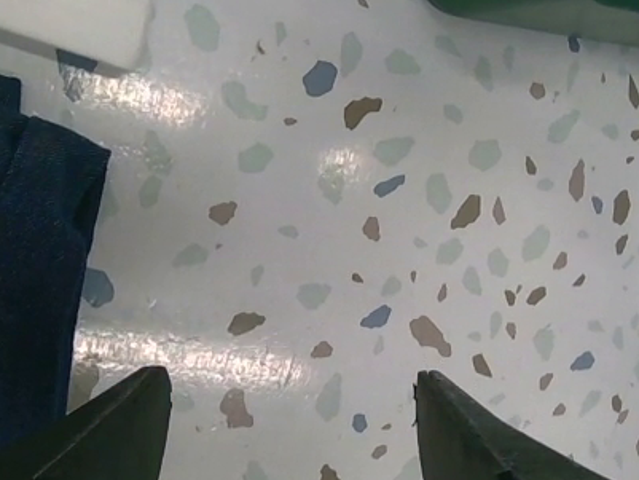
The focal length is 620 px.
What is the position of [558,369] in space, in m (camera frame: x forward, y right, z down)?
(0.337, 0.132, 0.071)

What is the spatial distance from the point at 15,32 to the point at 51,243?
0.234 feet

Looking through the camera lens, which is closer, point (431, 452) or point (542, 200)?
point (431, 452)

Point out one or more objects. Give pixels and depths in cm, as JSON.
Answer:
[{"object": "bench", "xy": [523, 289], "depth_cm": 31.4}]

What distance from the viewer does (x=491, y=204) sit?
0.295 metres

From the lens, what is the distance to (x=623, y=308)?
1.169ft

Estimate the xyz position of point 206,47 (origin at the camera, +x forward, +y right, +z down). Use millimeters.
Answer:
(221, -39, -67)

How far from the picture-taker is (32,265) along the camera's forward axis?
147mm

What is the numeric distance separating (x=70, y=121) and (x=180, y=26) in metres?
0.049

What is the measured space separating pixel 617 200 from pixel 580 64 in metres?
0.079

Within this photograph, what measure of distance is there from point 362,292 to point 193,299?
0.245 feet

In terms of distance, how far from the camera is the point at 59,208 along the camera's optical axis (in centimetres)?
15.5

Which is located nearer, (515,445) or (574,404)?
(515,445)

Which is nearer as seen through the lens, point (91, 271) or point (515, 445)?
point (515, 445)

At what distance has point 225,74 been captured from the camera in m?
0.225

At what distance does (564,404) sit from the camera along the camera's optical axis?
0.345 meters

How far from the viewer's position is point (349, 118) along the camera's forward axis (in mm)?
252

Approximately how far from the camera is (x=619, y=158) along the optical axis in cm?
33.3
